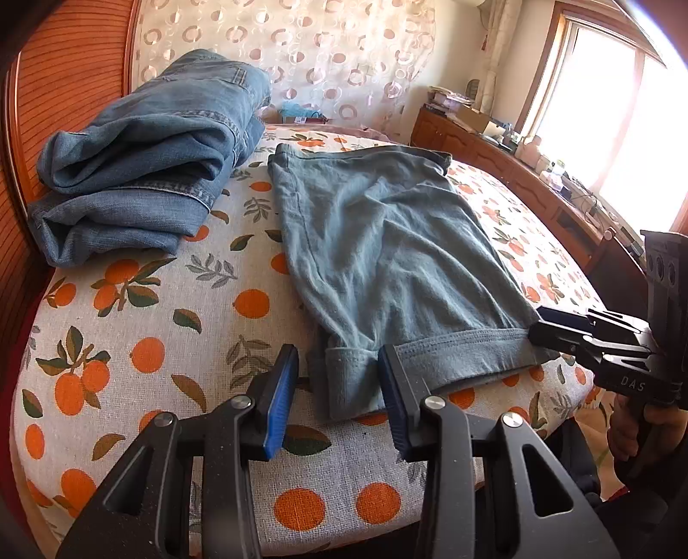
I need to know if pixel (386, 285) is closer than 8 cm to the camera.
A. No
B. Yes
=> A
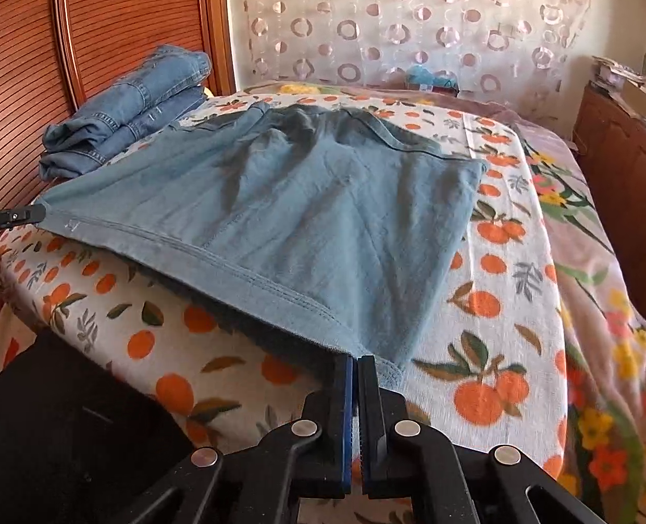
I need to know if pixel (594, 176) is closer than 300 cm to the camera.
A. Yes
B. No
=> A
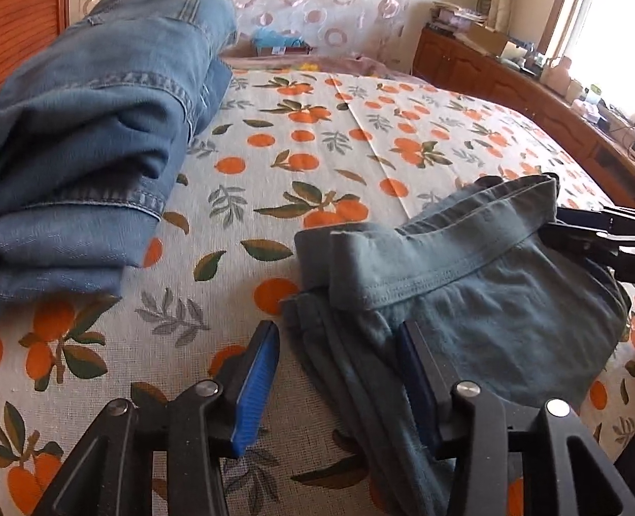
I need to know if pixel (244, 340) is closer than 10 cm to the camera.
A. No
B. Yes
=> A
